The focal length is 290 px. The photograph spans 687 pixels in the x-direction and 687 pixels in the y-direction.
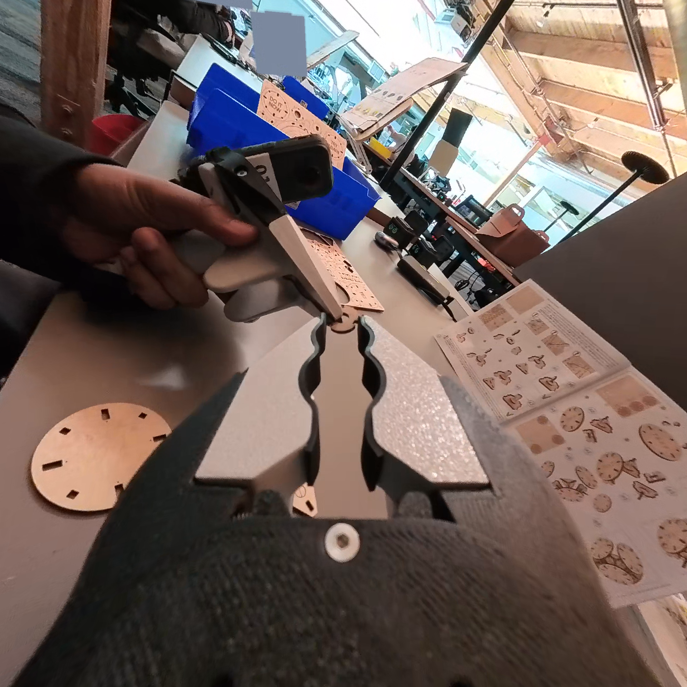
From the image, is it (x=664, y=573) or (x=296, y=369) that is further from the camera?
(x=664, y=573)

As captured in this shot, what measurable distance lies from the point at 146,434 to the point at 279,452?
0.125m

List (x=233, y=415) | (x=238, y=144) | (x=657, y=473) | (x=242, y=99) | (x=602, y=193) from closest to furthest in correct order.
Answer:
(x=233, y=415) → (x=657, y=473) → (x=238, y=144) → (x=242, y=99) → (x=602, y=193)

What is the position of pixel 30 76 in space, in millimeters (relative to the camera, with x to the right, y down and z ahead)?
(-1775, -1515, 1635)

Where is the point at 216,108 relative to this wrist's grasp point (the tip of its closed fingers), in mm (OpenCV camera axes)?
(-156, -276, 203)

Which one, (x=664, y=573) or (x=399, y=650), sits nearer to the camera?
(x=399, y=650)

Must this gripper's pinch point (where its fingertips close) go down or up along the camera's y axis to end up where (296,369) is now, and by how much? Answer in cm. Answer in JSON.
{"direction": "down", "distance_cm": 2.3}

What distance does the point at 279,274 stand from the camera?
0.158 m

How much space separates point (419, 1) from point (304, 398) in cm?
700.9

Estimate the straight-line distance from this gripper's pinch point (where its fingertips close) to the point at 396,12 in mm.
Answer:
6769

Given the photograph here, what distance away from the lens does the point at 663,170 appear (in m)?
2.332

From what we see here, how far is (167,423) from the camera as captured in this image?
0.165 meters

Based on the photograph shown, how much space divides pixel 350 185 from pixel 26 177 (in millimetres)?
397

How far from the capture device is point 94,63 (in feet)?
4.047

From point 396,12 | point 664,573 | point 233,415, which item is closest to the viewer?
point 233,415

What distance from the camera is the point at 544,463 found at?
33.3 cm

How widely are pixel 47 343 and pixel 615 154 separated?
7.371 meters

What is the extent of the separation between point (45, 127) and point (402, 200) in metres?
2.880

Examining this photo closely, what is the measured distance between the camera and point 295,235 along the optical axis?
15.6cm

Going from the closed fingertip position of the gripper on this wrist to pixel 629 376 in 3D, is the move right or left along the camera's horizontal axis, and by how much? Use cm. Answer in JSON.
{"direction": "right", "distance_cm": 32.3}

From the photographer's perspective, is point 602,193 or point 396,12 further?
point 602,193

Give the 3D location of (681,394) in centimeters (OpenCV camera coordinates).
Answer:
(36.1, 5.5, 30.8)

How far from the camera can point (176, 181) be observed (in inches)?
8.89

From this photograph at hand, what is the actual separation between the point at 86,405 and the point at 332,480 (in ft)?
0.489

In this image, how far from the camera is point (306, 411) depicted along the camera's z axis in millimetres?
80

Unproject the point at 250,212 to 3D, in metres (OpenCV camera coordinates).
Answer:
(-0.053, -0.075, 0.165)

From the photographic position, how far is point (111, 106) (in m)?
1.778
